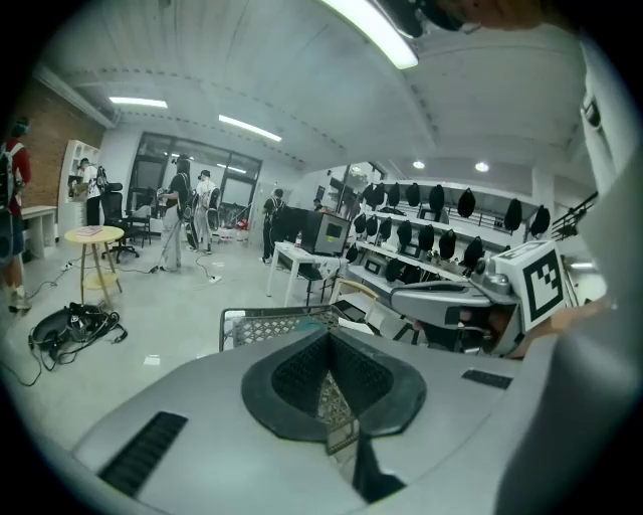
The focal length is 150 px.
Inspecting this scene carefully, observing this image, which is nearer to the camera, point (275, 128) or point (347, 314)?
point (347, 314)

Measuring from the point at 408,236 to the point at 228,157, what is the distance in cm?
464.3

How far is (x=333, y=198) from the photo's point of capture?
18.220ft

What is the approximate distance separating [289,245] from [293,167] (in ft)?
11.88

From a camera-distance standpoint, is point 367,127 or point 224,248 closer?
point 367,127

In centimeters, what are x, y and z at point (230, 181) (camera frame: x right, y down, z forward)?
(-259.1, -205.3, 357.0)

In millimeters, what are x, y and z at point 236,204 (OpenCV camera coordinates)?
(-2500, -1456, 3866)

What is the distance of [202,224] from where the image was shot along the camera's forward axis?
2466 mm

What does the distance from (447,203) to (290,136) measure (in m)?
3.30

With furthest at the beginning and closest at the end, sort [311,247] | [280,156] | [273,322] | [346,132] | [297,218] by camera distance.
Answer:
1. [280,156]
2. [346,132]
3. [297,218]
4. [311,247]
5. [273,322]

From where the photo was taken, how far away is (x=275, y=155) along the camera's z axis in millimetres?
3839

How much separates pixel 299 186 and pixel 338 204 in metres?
1.81

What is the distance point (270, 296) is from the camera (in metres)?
2.01

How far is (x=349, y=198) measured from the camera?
6.05m

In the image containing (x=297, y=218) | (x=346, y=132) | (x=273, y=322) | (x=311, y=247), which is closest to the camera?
(x=273, y=322)

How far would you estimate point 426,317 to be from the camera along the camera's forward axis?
13.9 cm

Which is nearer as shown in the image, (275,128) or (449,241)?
(449,241)

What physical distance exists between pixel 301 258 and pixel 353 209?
5339 mm

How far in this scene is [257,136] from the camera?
3.00m

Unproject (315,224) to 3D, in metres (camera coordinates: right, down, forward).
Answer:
(-0.089, -0.338, 1.637)

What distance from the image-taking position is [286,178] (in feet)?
13.99

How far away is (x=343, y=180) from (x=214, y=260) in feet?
17.08

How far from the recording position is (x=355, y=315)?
1201 mm
